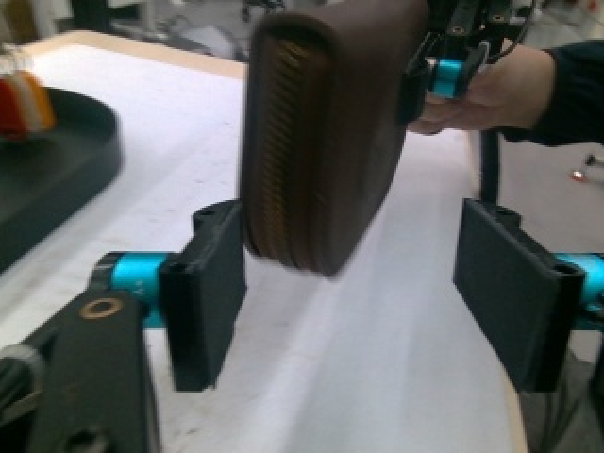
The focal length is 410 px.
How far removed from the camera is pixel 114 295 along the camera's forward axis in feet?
0.24

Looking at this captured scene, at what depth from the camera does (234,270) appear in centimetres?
9.7

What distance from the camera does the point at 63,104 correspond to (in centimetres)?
35.2

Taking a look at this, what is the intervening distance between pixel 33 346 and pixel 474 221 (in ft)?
0.31

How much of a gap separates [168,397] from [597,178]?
2191mm

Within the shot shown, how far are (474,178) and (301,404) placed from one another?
286 mm

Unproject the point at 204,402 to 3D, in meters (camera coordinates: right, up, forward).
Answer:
(-0.044, -0.081, 0.189)

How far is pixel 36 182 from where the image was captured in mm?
298

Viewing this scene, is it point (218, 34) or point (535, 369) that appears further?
point (218, 34)

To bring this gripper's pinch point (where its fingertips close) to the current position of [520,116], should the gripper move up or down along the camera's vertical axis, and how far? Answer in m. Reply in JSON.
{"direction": "up", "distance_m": 0.092}

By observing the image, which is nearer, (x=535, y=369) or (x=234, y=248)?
(x=535, y=369)

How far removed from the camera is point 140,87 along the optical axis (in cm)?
44.7

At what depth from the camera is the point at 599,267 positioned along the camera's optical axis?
0.266ft

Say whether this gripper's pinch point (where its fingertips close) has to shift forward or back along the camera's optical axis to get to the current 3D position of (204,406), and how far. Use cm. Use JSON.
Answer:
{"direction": "forward", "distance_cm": 7.4}

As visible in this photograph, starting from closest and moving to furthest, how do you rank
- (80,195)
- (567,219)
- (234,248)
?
1. (234,248)
2. (80,195)
3. (567,219)

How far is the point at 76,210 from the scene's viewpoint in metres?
0.28

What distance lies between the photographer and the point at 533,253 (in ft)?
0.26

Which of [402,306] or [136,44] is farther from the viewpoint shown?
[136,44]

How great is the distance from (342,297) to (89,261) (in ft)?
0.50

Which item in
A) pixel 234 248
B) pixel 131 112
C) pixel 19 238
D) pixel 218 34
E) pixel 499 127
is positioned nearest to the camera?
pixel 234 248

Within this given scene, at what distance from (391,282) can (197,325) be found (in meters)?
0.20

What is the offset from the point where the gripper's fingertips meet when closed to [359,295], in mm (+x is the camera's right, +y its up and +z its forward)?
(22, -35, 139)

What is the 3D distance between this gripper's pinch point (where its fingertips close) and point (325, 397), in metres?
0.11

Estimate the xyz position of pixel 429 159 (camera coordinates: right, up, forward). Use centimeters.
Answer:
(12.7, 6.7, 40.3)

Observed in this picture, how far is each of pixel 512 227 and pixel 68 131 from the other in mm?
368

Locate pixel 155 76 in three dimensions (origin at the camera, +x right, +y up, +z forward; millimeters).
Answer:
(-168, 173, 477)

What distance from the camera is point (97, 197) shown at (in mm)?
293
